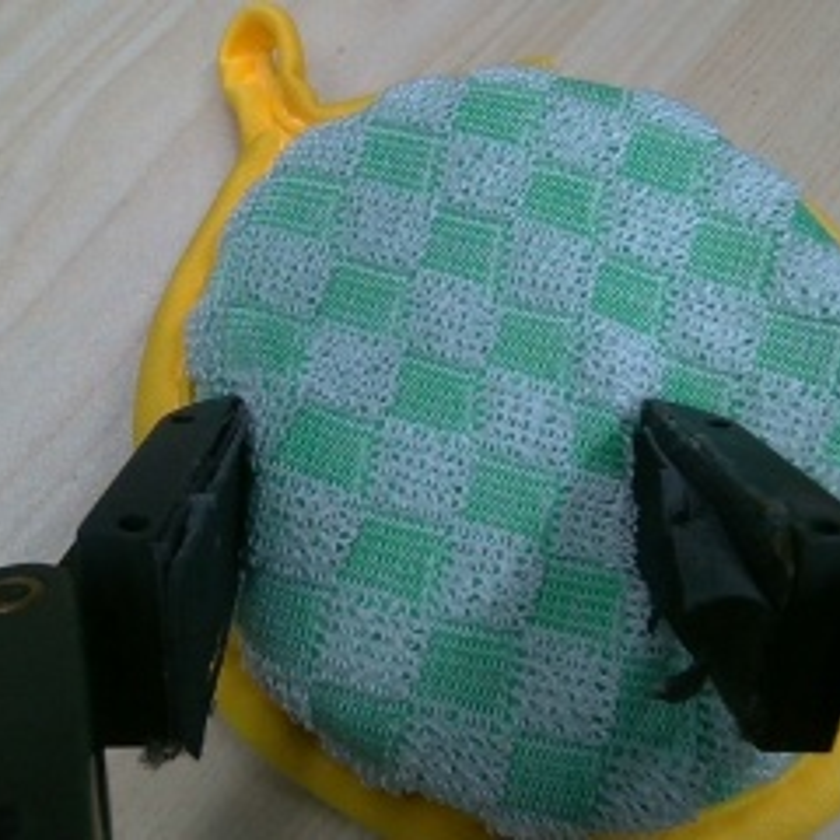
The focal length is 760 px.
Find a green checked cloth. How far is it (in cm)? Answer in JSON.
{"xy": [516, 253], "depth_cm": 10.6}
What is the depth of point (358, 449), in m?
0.099
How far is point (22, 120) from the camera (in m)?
0.139
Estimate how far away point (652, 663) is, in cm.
9.3
